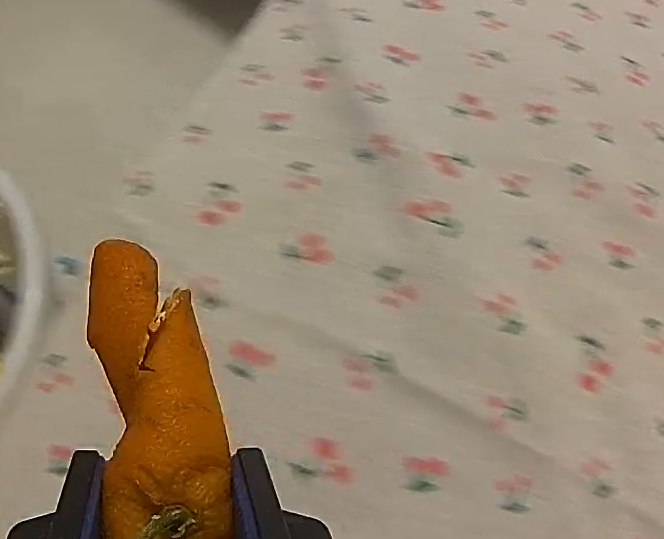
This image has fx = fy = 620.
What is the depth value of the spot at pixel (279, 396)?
In camera coordinates, the spot at pixel (279, 396) has a depth of 190 mm.
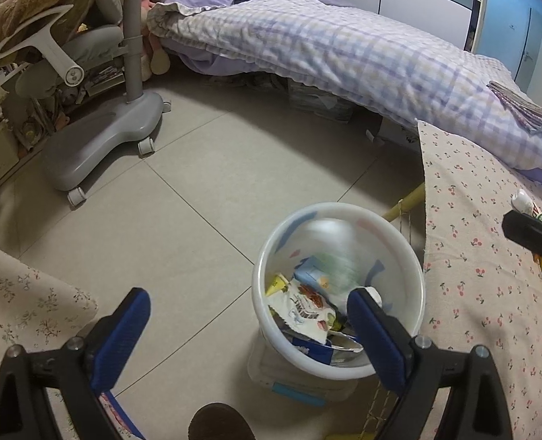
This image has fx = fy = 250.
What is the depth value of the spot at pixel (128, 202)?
In camera coordinates, the spot at pixel (128, 202) has a depth of 655 mm.
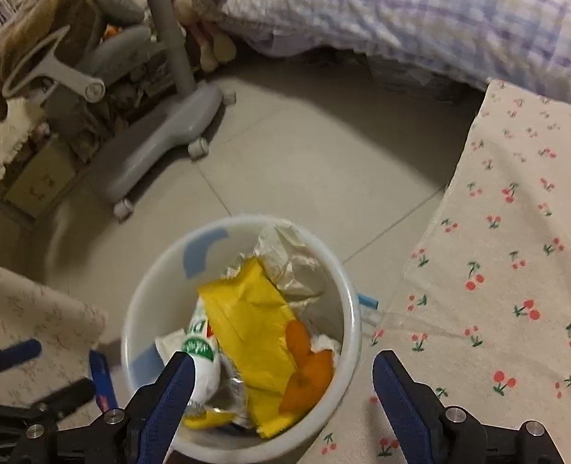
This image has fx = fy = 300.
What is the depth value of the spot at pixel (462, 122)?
In camera coordinates, the spot at pixel (462, 122) has a depth of 670 mm.
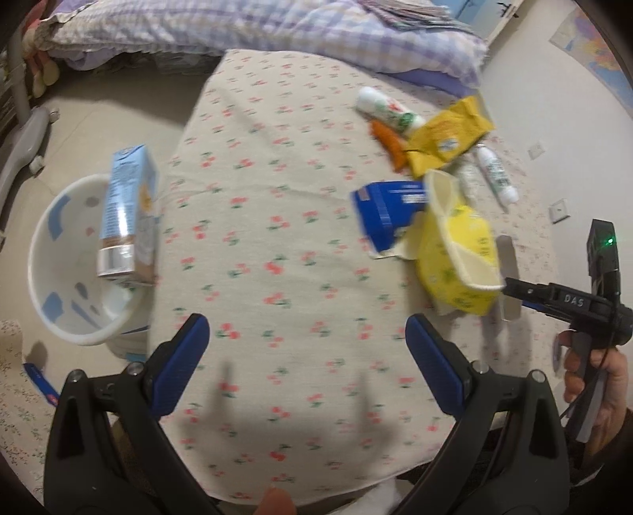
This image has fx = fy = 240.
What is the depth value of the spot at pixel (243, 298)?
In camera coordinates, the spot at pixel (243, 298) has a depth of 183 mm.
